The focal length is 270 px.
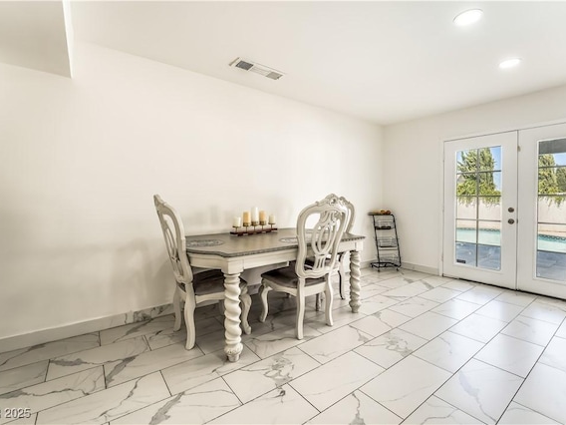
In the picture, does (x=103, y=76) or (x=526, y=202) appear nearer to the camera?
(x=103, y=76)

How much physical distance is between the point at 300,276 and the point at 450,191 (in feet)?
9.89

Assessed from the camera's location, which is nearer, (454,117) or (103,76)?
(103,76)

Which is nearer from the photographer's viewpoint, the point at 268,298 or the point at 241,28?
the point at 241,28

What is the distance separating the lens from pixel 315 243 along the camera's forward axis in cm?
233

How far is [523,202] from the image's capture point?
3293 mm

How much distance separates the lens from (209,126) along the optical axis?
2995 mm

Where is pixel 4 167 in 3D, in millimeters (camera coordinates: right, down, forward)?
(-2089, -341, 2144)

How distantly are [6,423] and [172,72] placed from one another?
2.83m

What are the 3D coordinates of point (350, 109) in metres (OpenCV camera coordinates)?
(1.00, -1.51, 3.99)

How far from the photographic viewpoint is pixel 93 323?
2.46 metres

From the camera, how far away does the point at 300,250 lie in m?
2.21

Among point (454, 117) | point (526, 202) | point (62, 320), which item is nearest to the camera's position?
point (62, 320)

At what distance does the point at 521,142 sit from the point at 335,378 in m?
3.62

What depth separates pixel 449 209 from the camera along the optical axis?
13.1 ft

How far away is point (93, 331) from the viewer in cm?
245

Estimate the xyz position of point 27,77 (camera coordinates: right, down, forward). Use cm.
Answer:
(-197, -104, 220)

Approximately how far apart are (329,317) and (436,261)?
2585mm

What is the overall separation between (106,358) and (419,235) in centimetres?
425

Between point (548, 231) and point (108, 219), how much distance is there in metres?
4.74

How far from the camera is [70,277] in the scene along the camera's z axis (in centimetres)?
238

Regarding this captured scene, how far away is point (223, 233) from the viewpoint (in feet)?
9.89

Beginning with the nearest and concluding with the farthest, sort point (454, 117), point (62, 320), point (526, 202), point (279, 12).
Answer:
point (279, 12)
point (62, 320)
point (526, 202)
point (454, 117)
